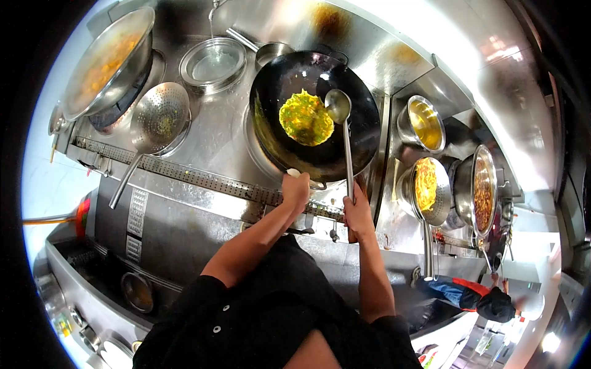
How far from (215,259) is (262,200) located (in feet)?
1.28

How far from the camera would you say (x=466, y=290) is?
1.24 m

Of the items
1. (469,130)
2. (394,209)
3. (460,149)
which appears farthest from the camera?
(460,149)

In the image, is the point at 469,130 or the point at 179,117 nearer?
the point at 179,117

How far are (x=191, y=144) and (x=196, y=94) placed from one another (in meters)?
0.24

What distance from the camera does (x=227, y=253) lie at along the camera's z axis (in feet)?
1.14

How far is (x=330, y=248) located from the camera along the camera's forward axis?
1.60 metres

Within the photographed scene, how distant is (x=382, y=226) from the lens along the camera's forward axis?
2.614ft

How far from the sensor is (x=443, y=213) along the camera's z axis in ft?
2.35

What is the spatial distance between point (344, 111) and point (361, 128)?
0.392 ft

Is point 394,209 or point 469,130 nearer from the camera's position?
point 394,209

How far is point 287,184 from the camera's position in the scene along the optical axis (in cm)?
46.8

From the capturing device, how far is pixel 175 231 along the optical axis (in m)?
1.20

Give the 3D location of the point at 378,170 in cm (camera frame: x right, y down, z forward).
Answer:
(31.6, -12.1, 82.9)

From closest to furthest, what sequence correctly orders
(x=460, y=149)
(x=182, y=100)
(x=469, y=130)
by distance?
(x=182, y=100)
(x=469, y=130)
(x=460, y=149)

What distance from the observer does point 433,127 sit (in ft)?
2.58

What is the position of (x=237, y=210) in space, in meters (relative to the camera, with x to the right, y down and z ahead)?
(-0.265, 0.049, 0.654)

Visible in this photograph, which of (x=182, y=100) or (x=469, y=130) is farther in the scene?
(x=469, y=130)

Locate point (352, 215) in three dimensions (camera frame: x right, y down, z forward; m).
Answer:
(0.101, 0.045, 0.445)

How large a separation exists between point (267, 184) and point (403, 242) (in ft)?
2.29

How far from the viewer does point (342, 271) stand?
161.3 cm

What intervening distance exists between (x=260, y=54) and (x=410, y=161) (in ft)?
2.85

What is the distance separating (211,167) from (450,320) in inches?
100.33
